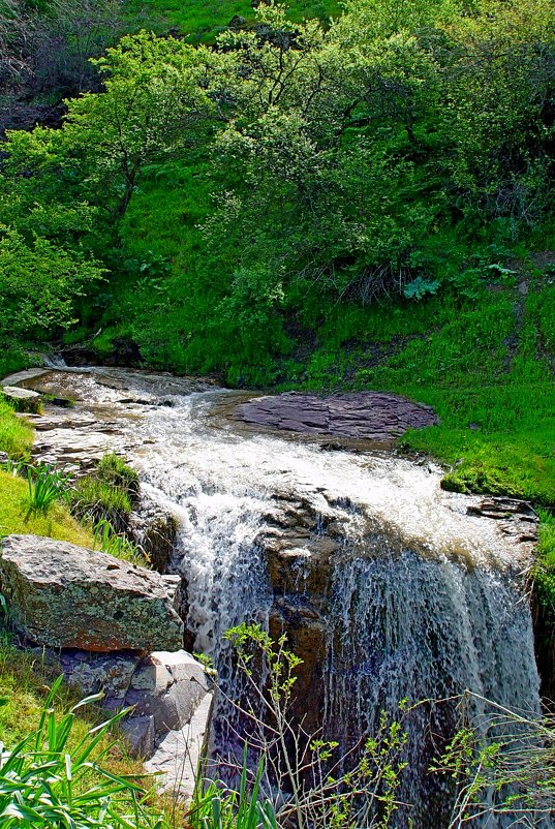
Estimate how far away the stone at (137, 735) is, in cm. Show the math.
Endpoints: (143, 716), (143, 760)
Actual size ≈ 28.7 cm
Size in the image = 760 − 716 = 44 px
Focal length ≈ 630 px
Depth = focal length × actual size ÷ size in the image = 630 × 28.7 ÷ 44 = 410.9 cm
